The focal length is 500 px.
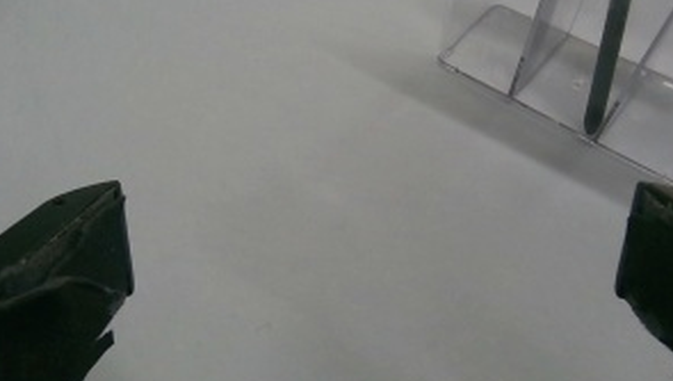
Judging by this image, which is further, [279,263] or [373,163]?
[373,163]

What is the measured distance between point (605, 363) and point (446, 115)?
120 millimetres

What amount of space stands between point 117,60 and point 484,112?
0.647 ft

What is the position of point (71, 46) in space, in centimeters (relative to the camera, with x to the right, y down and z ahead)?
(-15.2, -8.3, 27.8)

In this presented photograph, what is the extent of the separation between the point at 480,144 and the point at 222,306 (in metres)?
0.131

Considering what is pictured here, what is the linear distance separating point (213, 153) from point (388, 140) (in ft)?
0.269

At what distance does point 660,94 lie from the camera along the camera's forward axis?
18.2 cm

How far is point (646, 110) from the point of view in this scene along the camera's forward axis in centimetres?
19.0

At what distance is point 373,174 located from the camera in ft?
0.721

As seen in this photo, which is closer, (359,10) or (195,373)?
(195,373)

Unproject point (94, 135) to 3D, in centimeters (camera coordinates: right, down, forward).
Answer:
(-12.0, -2.7, 24.1)

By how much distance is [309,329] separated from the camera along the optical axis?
0.610ft

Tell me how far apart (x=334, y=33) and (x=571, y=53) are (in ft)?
0.404

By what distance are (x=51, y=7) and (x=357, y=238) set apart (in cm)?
24.6

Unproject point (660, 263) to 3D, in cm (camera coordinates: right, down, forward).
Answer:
(5.2, 1.2, 8.1)

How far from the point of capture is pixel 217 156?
0.754ft

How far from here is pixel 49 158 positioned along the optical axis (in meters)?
0.236

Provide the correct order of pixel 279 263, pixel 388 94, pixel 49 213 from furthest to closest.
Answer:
pixel 388 94 > pixel 279 263 > pixel 49 213

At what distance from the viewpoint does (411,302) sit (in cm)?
18.9

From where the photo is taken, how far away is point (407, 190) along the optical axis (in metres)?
0.215

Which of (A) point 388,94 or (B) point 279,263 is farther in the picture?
(A) point 388,94

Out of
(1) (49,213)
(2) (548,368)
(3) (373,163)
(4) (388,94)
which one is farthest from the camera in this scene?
(4) (388,94)

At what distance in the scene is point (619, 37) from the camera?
6.91 inches
